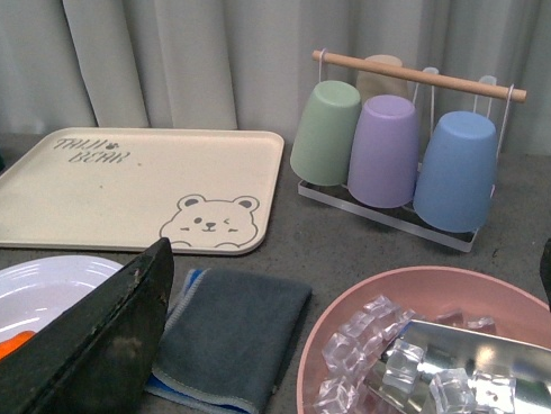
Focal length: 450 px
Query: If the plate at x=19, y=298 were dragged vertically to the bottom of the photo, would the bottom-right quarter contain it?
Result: no
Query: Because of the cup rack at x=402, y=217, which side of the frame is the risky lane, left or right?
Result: right
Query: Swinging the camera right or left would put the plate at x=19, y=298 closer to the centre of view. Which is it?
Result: left
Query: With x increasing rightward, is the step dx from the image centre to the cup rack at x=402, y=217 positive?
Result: yes
